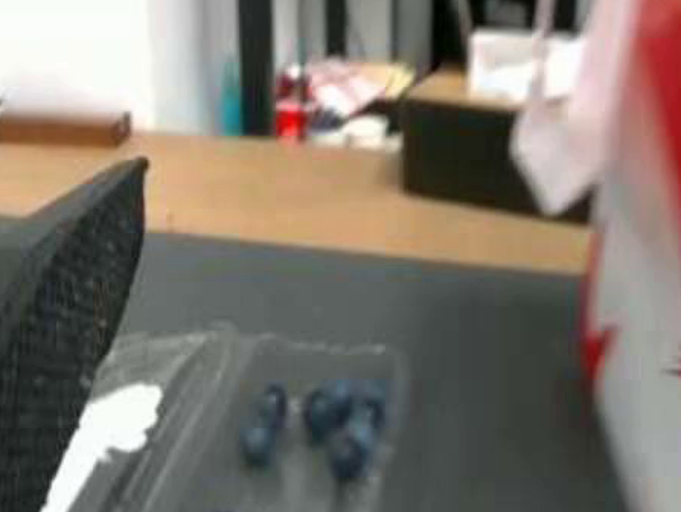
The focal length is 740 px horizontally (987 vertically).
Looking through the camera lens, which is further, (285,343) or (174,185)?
(174,185)

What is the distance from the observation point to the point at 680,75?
0.829 ft

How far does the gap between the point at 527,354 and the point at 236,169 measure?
0.394 metres

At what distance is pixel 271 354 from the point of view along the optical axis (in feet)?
1.708

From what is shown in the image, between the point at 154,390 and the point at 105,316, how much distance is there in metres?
0.396

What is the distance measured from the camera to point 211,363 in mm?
515

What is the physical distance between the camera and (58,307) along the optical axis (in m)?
0.093

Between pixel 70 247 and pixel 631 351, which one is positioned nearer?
pixel 70 247

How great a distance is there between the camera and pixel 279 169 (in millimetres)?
805

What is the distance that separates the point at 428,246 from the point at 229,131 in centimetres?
54.1

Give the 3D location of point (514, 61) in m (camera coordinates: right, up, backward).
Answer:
(0.177, 0.147, -0.728)

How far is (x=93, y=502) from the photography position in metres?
0.415

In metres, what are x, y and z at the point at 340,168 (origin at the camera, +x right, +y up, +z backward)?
(0.002, 0.072, -0.806)

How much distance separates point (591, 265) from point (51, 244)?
0.385 metres

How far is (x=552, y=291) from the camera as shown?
1.929ft

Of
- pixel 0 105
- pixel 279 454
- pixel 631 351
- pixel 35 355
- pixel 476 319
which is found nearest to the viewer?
pixel 35 355

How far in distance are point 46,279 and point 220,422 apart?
0.385m

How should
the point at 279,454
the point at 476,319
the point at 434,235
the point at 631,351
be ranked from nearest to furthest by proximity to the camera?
the point at 631,351 < the point at 279,454 < the point at 476,319 < the point at 434,235

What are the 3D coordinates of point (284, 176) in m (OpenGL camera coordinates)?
(-0.058, 0.064, -0.789)

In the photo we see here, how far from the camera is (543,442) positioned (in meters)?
0.446

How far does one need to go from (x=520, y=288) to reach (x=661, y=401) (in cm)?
29.3

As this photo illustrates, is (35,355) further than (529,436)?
No

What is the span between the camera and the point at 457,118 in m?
0.709
